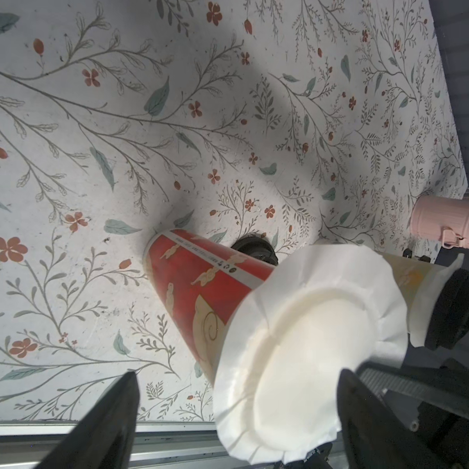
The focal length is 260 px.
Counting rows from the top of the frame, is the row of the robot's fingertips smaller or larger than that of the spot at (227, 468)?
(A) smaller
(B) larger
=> A
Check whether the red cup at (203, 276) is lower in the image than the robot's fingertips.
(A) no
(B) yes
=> A
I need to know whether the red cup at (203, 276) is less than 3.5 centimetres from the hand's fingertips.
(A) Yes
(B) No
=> B
